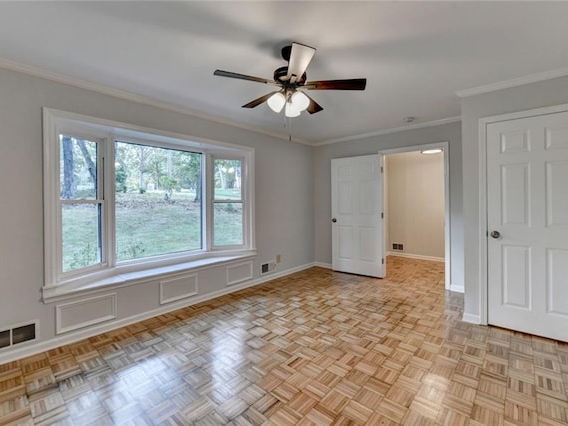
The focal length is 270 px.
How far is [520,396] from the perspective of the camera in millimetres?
1741

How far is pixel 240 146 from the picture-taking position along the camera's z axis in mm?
3990

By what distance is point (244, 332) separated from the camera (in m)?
2.67

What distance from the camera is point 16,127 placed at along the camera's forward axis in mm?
2270

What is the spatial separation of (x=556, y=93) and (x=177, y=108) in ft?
12.4

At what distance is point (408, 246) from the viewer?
6151mm

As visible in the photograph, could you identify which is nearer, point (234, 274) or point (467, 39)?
point (467, 39)

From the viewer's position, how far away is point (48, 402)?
5.75 ft

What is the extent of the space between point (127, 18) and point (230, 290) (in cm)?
315

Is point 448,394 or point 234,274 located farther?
point 234,274

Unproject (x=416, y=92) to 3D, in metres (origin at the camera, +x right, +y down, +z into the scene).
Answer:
(1.39, -1.26, 2.85)

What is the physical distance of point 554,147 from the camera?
2.41m

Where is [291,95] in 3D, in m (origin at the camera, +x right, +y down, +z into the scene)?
(0.06, -0.94, 2.19)

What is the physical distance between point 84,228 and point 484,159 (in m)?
4.10

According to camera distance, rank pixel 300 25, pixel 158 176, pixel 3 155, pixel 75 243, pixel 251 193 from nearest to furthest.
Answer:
pixel 300 25, pixel 3 155, pixel 75 243, pixel 158 176, pixel 251 193

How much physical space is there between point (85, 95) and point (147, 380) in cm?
256

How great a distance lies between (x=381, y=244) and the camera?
446 cm

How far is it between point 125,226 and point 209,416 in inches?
90.9

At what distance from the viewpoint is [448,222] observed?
12.7ft

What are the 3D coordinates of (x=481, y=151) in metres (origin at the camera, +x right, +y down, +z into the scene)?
(1.99, -0.62, 2.74)

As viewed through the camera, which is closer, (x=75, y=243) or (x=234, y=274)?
(x=75, y=243)

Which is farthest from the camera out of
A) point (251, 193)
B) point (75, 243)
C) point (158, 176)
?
point (251, 193)

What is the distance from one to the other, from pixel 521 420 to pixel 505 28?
242 cm
